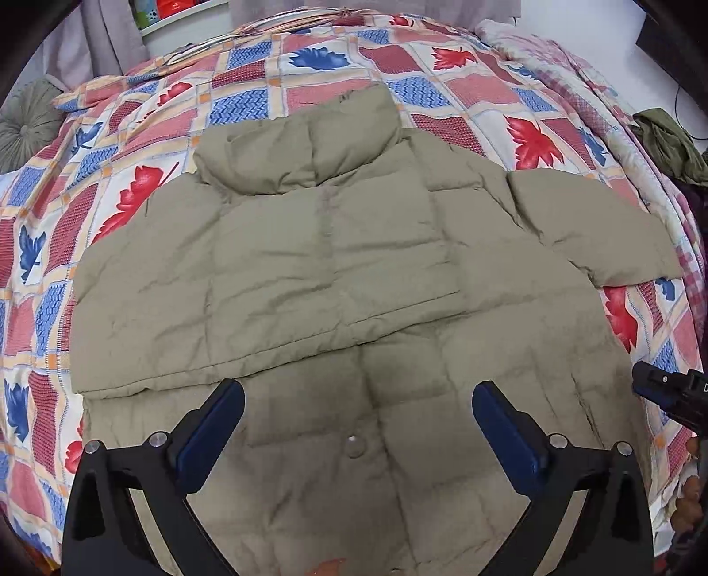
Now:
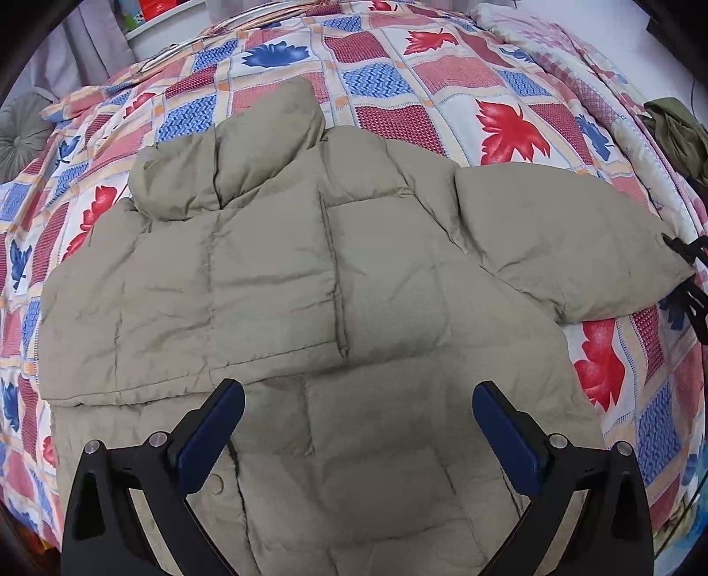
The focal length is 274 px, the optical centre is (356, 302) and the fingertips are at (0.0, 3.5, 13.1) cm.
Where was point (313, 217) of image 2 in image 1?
[426, 197]
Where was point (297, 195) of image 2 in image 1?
[406, 179]
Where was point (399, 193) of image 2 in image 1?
[475, 186]
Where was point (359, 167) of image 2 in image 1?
[443, 163]
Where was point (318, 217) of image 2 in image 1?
[429, 198]
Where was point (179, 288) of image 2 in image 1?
[297, 251]
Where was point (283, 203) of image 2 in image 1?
[393, 184]
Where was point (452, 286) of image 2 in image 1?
[529, 254]
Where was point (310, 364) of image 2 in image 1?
[447, 309]
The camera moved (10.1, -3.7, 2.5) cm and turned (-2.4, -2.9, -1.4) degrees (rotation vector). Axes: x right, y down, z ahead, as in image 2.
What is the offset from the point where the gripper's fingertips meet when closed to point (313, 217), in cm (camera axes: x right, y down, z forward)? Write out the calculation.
Same point in image 1: (426, 197)
Lens distortion: small
Without the rotation = (426, 197) rotated by (2.4, 2.9, 1.4) degrees = (445, 184)
Disparity in x = 445 - 313 = 132 px
Pixels from centre = 445 - 356 = 89 px
Depth = (focal length · move right - pixels from centre · move ahead) / disparity = (274 · 10.1 - 89 · 2.5) / 132 = (2767.4 - 222.5) / 132 = 2544.9 / 132 = 19.3 cm
Right of the camera ≈ -3.2 cm
Down from the camera ≈ -6.3 cm
Offset = (right, down, depth) - fingertips = (-3.2, -6.3, 19.3) - (0.0, 3.5, 13.1) = (-3.2, -9.8, 6.2) cm
If I closed now, would that point be between the fingertips? no
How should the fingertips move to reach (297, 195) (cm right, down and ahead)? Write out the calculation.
Same point in image 1: (406, 179)
Lens distortion: small
Without the rotation = (406, 179) rotated by (2.4, 2.9, 1.4) degrees = (425, 165)
Disparity in x = 425 - 297 = 128 px
Pixels from centre = 425 - 356 = 69 px
Depth = (focal length · move right - pixels from centre · move ahead) / disparity = (274 · 10.1 - 69 · 2.5) / 128 = (2767.4 - 172.5) / 128 = 2594.9 / 128 = 20.3 cm
Right of the camera ≈ -4.7 cm
Down from the camera ≈ -8.5 cm
Offset = (right, down, depth) - fingertips = (-4.7, -8.5, 20.3) - (0.0, 3.5, 13.1) = (-4.7, -12.0, 7.2) cm
If I closed now, would that point be between the fingertips? no
